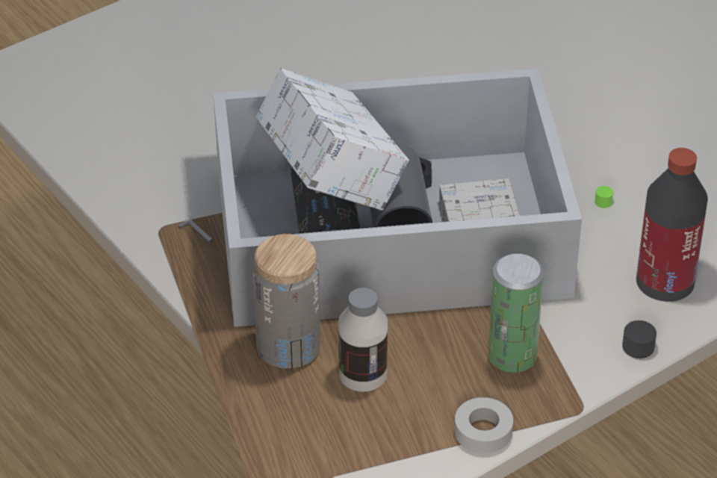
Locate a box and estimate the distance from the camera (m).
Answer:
(331, 140), 2.191 m

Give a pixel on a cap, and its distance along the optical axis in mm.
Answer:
(639,339), 2220 mm

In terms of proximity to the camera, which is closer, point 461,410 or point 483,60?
point 461,410

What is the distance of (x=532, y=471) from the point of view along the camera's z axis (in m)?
3.113

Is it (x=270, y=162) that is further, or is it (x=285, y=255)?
(x=270, y=162)

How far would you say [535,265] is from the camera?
214.4 cm

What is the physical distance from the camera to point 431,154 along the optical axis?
2.459 metres

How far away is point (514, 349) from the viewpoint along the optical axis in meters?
2.185

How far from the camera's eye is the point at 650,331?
2.228m

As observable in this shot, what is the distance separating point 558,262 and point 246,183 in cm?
40.4

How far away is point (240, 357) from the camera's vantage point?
7.327ft

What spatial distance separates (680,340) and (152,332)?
1.274 meters

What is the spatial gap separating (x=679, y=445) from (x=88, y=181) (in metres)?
1.143

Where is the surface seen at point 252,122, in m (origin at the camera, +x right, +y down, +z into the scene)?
(-0.124, -0.135, 2.392)

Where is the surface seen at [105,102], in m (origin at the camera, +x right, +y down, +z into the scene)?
(-0.313, -0.169, 2.549)

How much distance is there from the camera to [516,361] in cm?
219.8

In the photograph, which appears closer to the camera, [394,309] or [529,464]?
[394,309]

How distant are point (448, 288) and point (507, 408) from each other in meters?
0.176

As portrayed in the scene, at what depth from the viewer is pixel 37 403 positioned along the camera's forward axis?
321.4 centimetres
